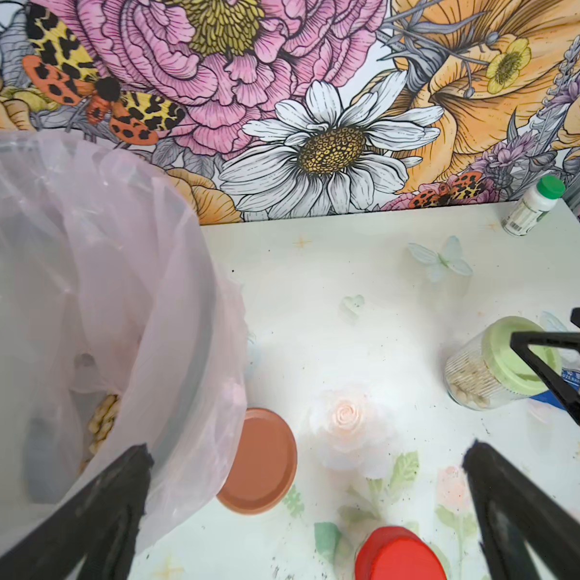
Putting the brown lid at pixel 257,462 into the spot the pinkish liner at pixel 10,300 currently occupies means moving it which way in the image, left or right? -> left
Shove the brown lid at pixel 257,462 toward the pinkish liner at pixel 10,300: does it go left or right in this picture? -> left
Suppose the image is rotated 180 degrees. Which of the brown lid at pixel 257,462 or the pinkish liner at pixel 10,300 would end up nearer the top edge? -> the brown lid
